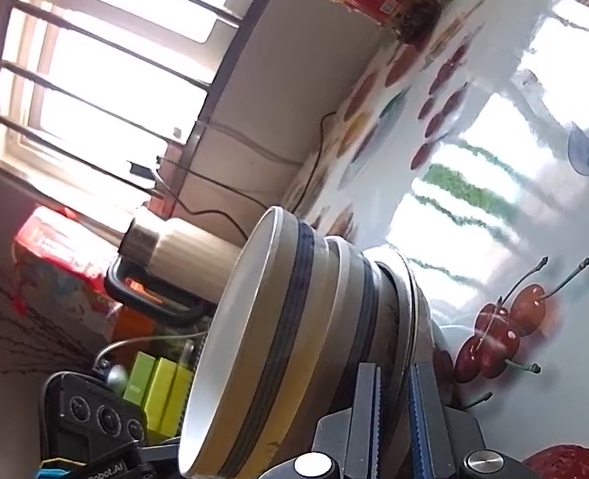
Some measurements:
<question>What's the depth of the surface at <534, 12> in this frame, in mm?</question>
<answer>210mm</answer>
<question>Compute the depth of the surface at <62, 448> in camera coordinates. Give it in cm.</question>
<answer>22.0cm</answer>
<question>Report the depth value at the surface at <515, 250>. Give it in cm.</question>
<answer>15.4cm</answer>
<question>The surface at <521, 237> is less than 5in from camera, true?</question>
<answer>No</answer>
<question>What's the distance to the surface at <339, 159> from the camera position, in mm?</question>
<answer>528mm</answer>
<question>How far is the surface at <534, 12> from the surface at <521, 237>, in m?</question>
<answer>0.157m</answer>
